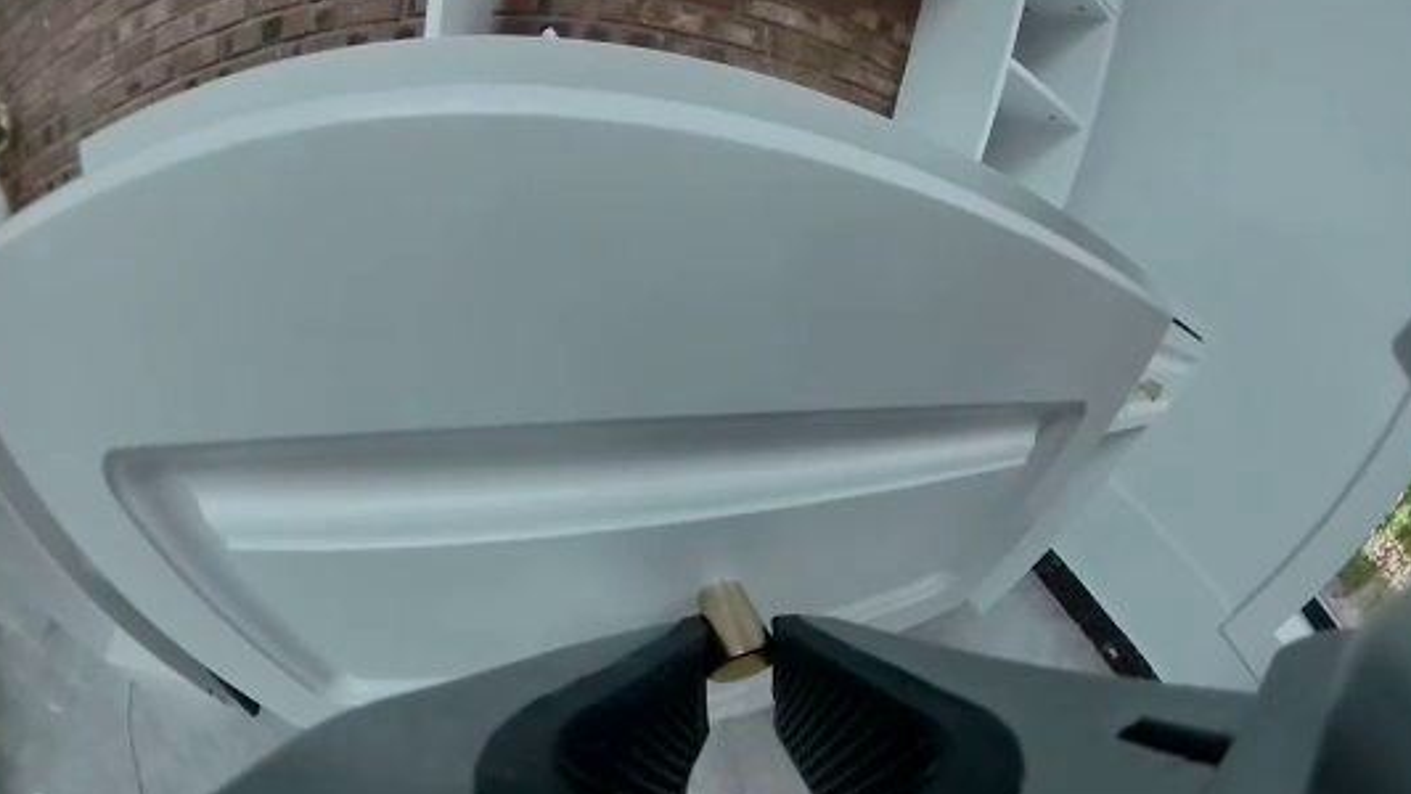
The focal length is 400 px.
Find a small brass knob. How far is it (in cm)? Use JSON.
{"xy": [729, 623], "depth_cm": 8.6}
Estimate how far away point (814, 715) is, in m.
0.07
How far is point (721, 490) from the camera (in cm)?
8.3
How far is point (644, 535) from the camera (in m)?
0.08
